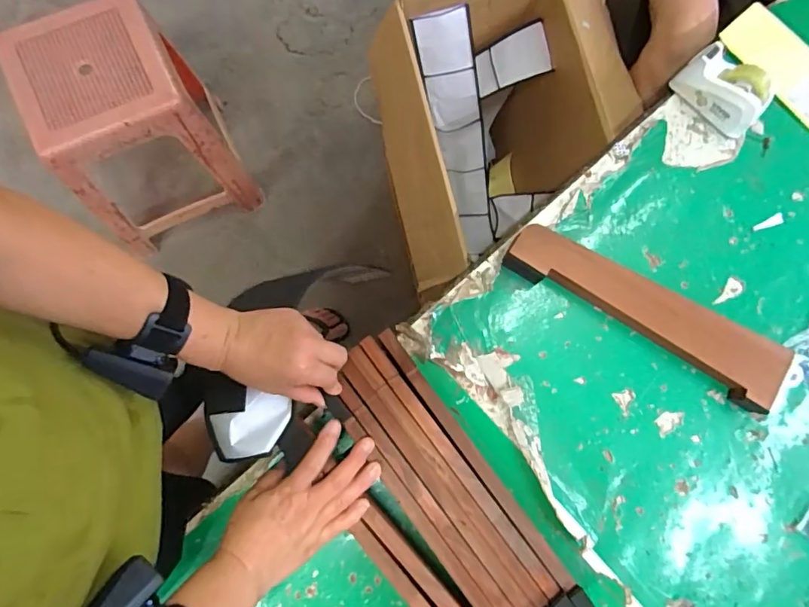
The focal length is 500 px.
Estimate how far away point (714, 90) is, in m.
0.61
